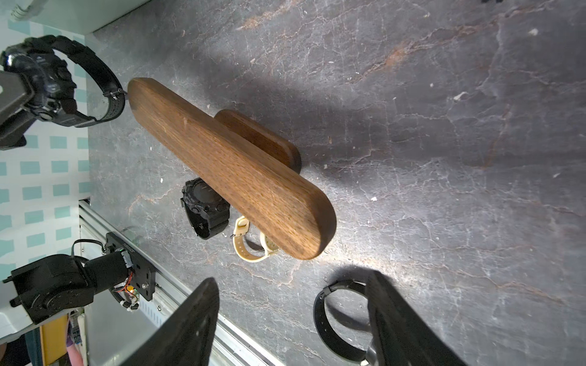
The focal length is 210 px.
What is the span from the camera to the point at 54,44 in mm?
178

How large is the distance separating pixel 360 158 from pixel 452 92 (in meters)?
0.079

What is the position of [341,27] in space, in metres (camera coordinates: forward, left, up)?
(0.190, -0.049, 0.129)

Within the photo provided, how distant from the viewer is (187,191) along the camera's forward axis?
249 millimetres

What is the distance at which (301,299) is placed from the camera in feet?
0.774

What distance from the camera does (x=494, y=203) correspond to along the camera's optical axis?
0.482ft

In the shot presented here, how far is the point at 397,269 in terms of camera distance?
182 millimetres

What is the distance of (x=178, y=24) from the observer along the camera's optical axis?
304 millimetres

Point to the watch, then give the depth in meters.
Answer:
(63, 81), 0.176 meters

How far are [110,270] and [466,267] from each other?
55.3cm

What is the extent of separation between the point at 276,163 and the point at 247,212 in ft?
0.140

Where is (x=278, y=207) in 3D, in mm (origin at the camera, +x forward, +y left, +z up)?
(139, 7, -19)

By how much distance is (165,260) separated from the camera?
37.9cm

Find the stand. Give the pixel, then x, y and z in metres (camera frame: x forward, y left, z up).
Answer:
(228, 164), at (0.158, 0.046, 0.009)

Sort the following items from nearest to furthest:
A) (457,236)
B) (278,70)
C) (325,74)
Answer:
(457,236), (325,74), (278,70)

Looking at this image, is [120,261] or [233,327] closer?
[233,327]

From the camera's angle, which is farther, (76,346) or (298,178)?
(76,346)

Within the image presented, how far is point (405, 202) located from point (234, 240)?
0.641 ft

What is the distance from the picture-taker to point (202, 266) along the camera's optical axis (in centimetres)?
32.3
